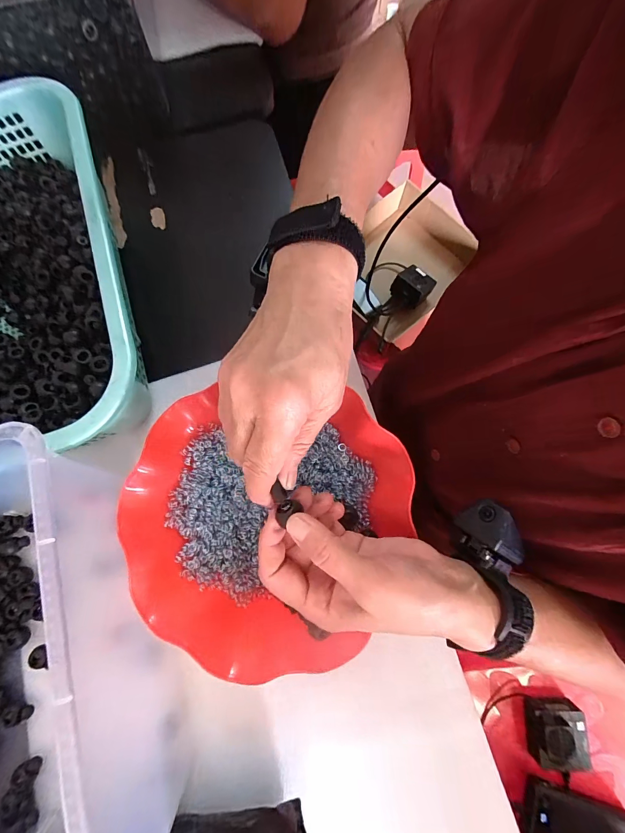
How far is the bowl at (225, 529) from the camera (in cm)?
28.4
